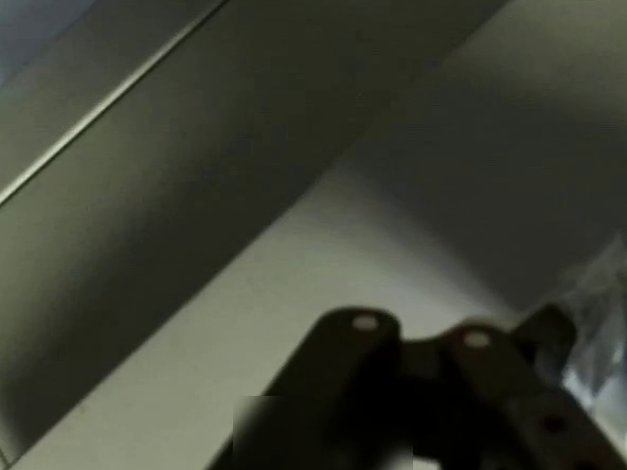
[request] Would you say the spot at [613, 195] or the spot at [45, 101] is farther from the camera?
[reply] The spot at [45, 101] is further.
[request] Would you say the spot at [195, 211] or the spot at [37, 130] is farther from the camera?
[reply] The spot at [37, 130] is further.
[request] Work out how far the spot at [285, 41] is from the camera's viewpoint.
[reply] It's about 0.247 metres away.
